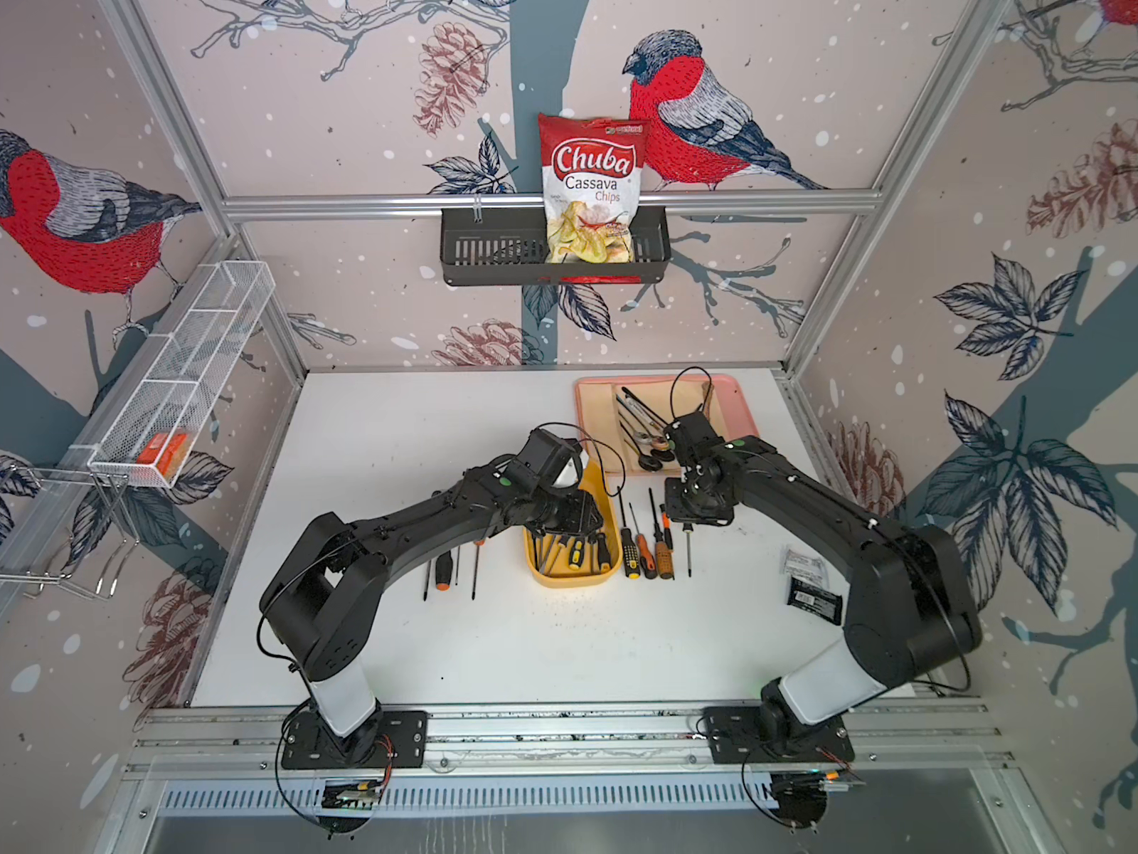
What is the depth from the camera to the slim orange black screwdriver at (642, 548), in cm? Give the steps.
Edge pixels: (632, 518), (652, 579)
True size ≈ 11.7 cm
Size in the image = √((652 - 632)² + (579 - 518)²) = 64 px
Focal length ≈ 520 px
Distance from the camera = focal length × true size / size in the image = 520 × 11.7 / 64 = 95.1 cm
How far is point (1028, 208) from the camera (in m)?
0.688
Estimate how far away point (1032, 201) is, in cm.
68.3
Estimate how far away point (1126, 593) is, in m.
0.595
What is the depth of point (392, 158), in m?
0.915
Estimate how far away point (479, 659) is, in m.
0.829
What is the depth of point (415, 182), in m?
0.947
